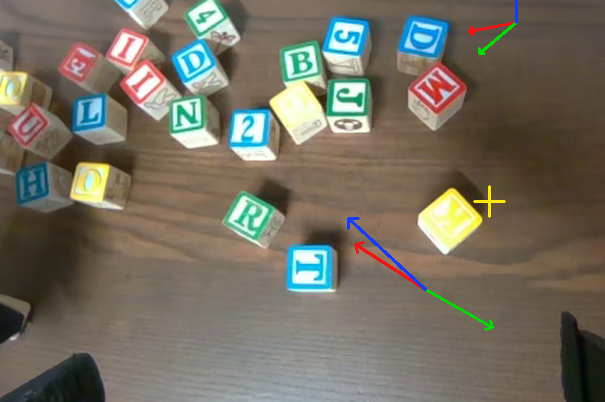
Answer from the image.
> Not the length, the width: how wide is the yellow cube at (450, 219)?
3.5 cm.
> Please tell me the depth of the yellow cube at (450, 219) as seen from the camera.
29.7 cm.
